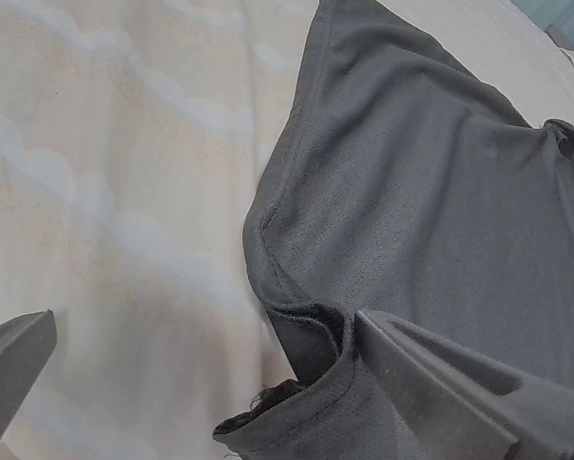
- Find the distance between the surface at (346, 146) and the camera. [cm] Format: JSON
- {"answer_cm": 18.8}
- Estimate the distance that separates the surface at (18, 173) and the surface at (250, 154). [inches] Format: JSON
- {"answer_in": 4.3}
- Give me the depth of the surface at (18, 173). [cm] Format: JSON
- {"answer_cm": 10.3}
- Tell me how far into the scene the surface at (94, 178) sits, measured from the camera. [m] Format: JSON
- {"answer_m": 0.117}
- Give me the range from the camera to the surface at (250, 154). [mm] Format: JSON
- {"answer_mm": 161}
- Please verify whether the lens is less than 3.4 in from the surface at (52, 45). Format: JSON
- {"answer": false}
